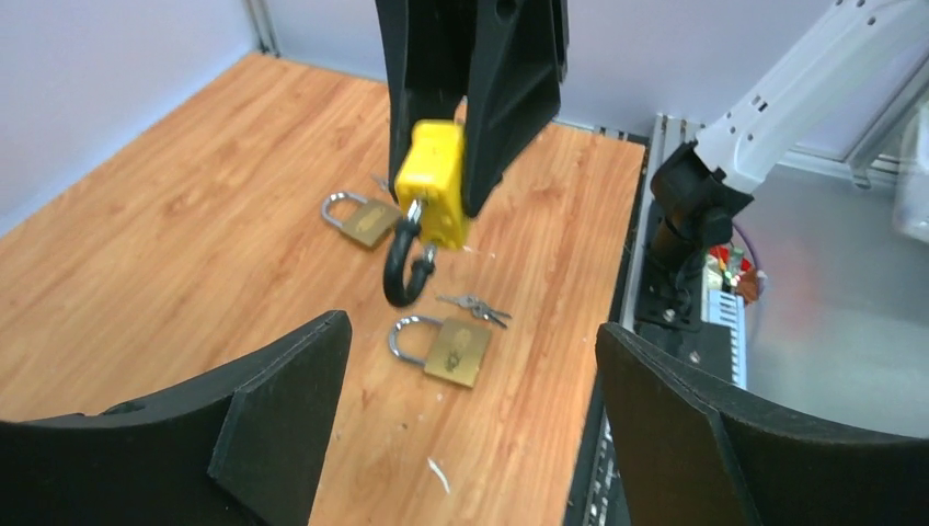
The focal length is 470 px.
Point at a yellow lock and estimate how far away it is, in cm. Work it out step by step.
Location: (427, 181)
Edges: (427, 120), (434, 243)
Span in the image = √((434 - 427)² + (243 - 120)²) = 123 px
Physical span ≈ 5.1 cm
Distance from the camera = focal length × physical span / span in the image = 470 × 5.1 / 123 = 19.5 cm
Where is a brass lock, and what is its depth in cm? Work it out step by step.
Location: (452, 361)
Edges: (391, 330), (482, 359)
Span in the image = √((482 - 391)² + (359 - 330)²) = 96 px
Physical span ≈ 10.3 cm
Distance from the camera = focal length × physical span / span in the image = 470 × 10.3 / 96 = 50.4 cm
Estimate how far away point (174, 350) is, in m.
0.475
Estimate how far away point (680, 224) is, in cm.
46.8
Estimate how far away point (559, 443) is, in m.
0.433
